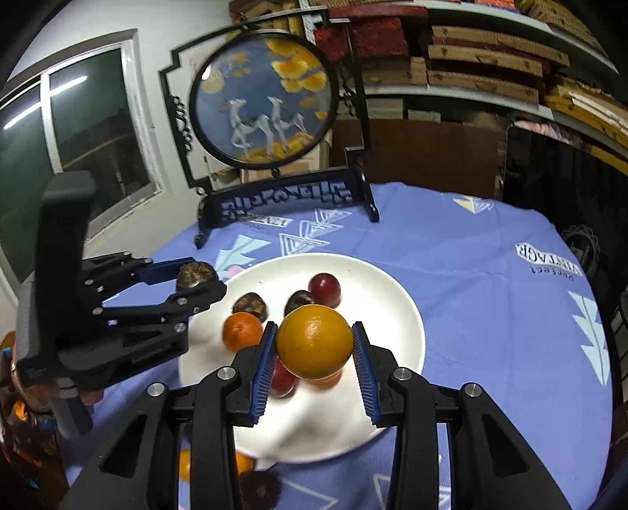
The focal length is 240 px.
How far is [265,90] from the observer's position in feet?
1.207

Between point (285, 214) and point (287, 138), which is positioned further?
point (285, 214)

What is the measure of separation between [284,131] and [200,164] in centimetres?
115.1

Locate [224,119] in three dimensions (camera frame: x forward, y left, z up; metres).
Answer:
(0.399, 0.185, 0.299)

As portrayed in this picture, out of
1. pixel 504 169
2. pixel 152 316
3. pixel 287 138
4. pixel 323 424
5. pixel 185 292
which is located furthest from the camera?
pixel 504 169

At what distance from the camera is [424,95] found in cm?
83.1

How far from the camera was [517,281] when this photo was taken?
258 millimetres

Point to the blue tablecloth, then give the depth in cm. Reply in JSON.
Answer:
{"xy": [491, 275], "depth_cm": 28.2}

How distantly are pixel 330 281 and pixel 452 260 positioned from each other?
7.92 inches

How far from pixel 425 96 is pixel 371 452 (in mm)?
1255

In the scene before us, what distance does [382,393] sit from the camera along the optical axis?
0.067 m

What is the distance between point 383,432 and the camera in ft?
0.553

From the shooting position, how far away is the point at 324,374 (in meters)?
0.100

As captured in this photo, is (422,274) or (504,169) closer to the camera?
(422,274)

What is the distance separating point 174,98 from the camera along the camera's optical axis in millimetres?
351

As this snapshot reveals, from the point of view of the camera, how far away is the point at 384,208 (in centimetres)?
49.5

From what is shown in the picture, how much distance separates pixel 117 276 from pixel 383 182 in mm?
1178

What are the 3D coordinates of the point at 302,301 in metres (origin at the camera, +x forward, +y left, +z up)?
(0.259, 0.014, -0.038)
